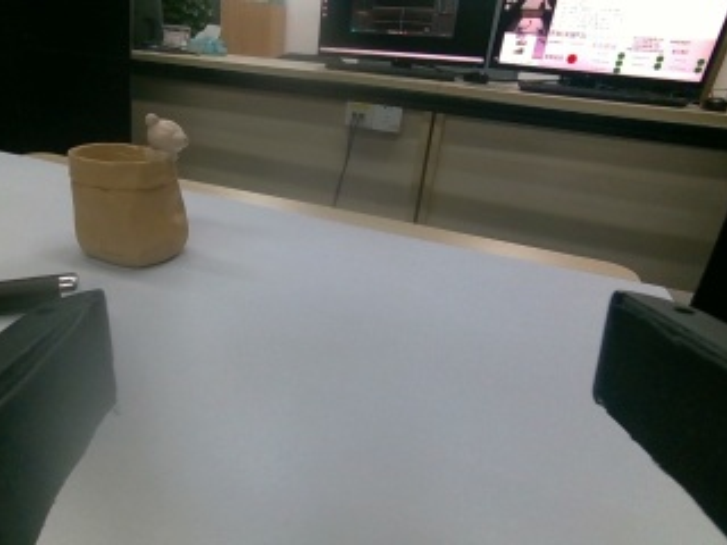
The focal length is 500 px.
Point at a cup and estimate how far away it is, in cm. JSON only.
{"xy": [126, 194], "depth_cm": 34.3}
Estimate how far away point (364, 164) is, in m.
1.56
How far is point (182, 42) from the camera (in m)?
1.86
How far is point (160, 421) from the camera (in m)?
0.23
